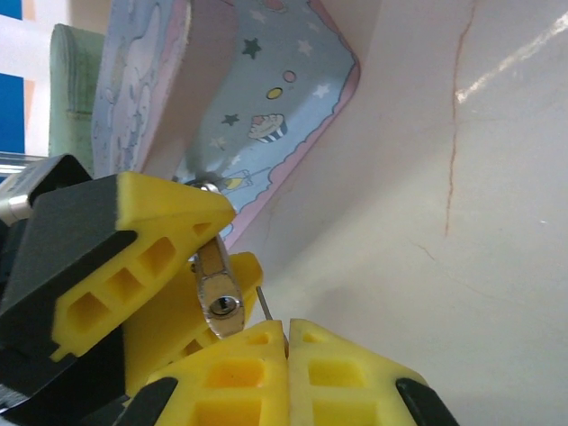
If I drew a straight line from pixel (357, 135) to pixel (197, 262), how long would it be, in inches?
3.3 inches

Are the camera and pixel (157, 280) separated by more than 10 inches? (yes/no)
no

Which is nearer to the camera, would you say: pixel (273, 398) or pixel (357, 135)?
pixel (273, 398)

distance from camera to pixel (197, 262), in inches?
4.4 inches

